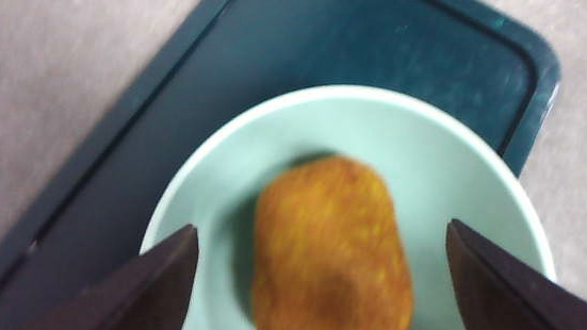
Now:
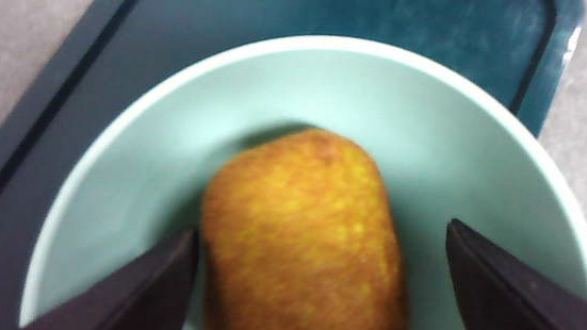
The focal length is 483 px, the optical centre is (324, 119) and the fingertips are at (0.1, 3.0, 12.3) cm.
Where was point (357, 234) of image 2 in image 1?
[376, 234]
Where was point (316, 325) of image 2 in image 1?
[346, 302]
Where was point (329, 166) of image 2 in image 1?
[354, 184]
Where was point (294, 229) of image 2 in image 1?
[329, 229]
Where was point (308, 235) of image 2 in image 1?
[340, 234]
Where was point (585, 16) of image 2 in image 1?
[561, 82]
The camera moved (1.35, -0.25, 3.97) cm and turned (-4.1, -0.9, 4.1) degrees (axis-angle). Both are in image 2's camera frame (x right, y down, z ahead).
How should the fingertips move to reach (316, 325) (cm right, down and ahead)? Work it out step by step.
Match in image 1: (346, 302)
Lens distortion: small
With the camera's turn undone = (346, 302) rotated by (4.1, 0.9, -4.1) degrees = (365, 261)
Shift in y = 261 - 325 = -64 px
Pixels from centre = 261 - 119 = 142 px
Depth = (focal length × move down - pixels from centre × move ahead) / shift = (483 × (-0.25) - 142 × 3.97) / (-64) = (-120.75 - 563.74) / (-64) = -684.49 / (-64) = 10.7 cm
Right of the camera = (x - centre x) × depth / focal length = (316 - 324) × 10.7 / 483 = -0.2 cm
Down from the camera = (y - centre y) × depth / focal length = (325 - 119) × 10.7 / 483 = 4.6 cm
From the fingertips = (right, down, depth) - fingertips = (-0.2, 4.6, 10.7) - (0.1, 3.0, 12.3) = (-0.3, 1.6, -1.6) cm
Between the fingers? yes
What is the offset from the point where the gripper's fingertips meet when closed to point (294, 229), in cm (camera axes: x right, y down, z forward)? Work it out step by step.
Match in image 1: (329, 229)
Lens distortion: small
With the camera's turn undone = (329, 229) rotated by (4.1, 0.9, -4.1) degrees = (343, 192)
Shift in x = 343 - 294 = 49 px
Pixels from centre = 343 - 324 = 19 px
Depth = (focal length × move right - pixels from centre × move ahead) / shift = (483 × 1.35 - 19 × 3.97) / 49 = (652.05 - 75.43) / 49 = 576.62 / 49 = 11.8 cm
Right of the camera = (x - centre x) × depth / focal length = (294 - 324) × 11.8 / 483 = -0.7 cm
Down from the camera = (y - centre y) × depth / focal length = (229 - 119) × 11.8 / 483 = 2.7 cm
From the fingertips = (right, down, depth) - fingertips = (-0.7, 2.7, 11.8) - (0.1, 3.0, 12.3) = (-0.8, -0.3, -0.5) cm
Between the fingers? yes
